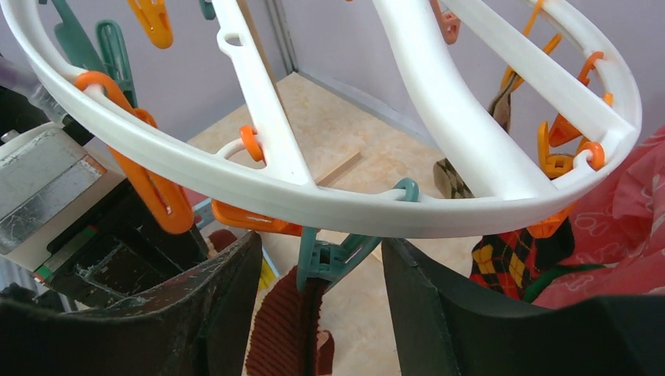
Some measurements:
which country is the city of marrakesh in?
morocco
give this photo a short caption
gripper reaching for a clip on a drying rack
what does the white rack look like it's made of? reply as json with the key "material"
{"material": "plastic"}
Camera-to-spot at pixel (405, 18) range?
14.9 centimeters.
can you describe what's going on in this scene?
a white hanging rack with orange and green clips around it fills the upper part of the view, and two dark gripper fingers are on either side of one of the green clips. a dark reddish-brown piece of fabric is below that clip. behind it there's a light tan surface, pale walls and some red or pink fabric on the right.
Please identify which of the spot at pixel (352, 160) and the spot at pixel (415, 37) is nearest the camera.
The spot at pixel (415, 37).
Which has more distance from the camera: the teal clip seen at (329, 259) or the spot at pixel (182, 108)?
The spot at pixel (182, 108).
Depth of the spot at pixel (64, 126) from the viewer?
12.4 centimeters.
